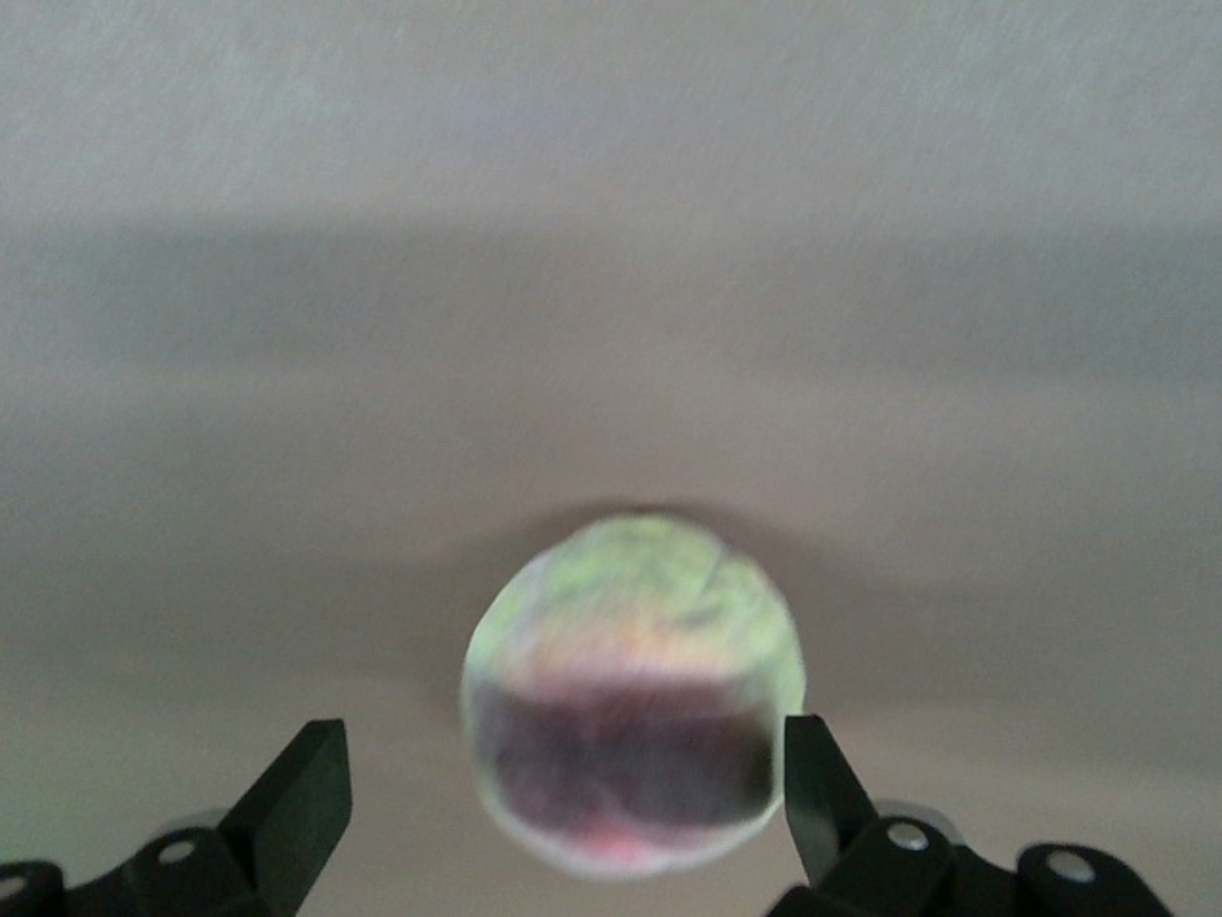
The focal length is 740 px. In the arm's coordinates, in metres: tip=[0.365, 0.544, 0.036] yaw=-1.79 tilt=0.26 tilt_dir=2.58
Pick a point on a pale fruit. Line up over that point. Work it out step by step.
Pale fruit: at (632, 696)
Spot straight below the gripper: (567, 730)
Offset right in the picture ≈ 0.015 m
Offset up in the picture ≈ 0.020 m
Picture right, in the arm's axes = (cos(yaw), sin(yaw)) = (cos(-1.79), sin(-1.79)) = (-0.217, -0.976)
Picture up, in the arm's axes = (-sin(yaw), cos(yaw)) = (0.976, -0.217)
Move = offset right * picture right + offset up * picture up = 0.015 * (-0.217, -0.976) + 0.020 * (0.976, -0.217) = (0.016, -0.019) m
Target = tip + move = (0.365, 0.544) + (0.016, -0.019) = (0.381, 0.525) m
Length of the move = sqrt(0.016^2 + (-0.019)^2) = 0.025 m
Lined up before the move (within 0.02 m)? 0.025 >= 0.02, so no
